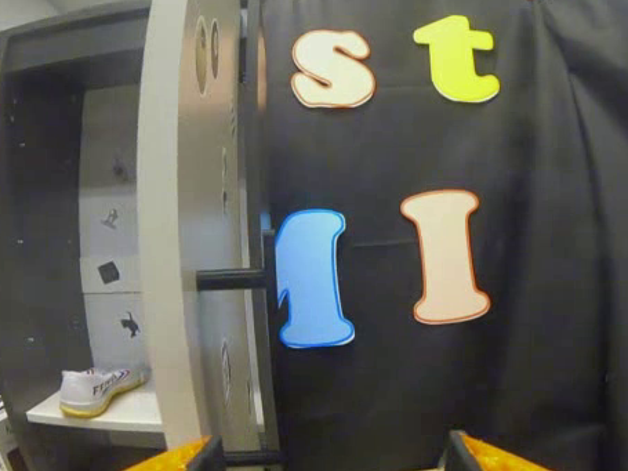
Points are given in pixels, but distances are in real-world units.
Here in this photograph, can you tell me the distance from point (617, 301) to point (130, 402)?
2.840ft

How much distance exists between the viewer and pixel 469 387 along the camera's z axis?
0.852 m

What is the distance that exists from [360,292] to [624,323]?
52.6 cm

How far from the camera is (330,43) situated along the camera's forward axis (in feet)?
3.127

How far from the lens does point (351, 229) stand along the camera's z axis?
89.8 cm

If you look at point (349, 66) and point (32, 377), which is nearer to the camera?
point (32, 377)

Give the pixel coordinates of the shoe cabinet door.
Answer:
[188,206]

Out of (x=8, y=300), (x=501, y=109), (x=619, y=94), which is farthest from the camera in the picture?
(x=501, y=109)

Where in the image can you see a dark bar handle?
[232,278]

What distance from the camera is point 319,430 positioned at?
2.828 ft

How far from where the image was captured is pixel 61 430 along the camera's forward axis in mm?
567

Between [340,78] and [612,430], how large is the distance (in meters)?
1.018

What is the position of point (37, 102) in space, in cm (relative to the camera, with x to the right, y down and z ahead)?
(-42.5, -23.9, 57.4)

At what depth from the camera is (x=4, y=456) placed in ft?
1.713

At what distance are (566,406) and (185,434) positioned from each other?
0.916 metres

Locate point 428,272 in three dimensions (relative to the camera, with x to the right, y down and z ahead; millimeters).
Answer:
(228, 84, 880)

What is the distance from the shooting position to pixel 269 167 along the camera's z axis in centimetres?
91.8

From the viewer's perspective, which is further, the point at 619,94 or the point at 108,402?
the point at 619,94

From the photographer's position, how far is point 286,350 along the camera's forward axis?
878 mm
